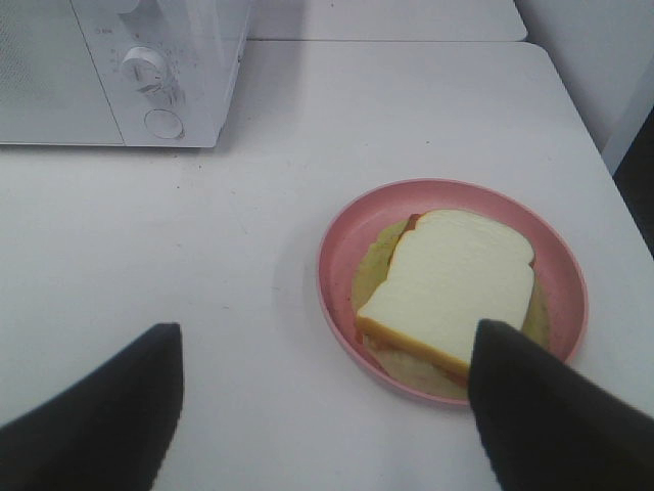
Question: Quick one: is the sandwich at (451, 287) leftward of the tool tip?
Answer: No

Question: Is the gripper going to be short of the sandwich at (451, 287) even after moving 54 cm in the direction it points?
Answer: No

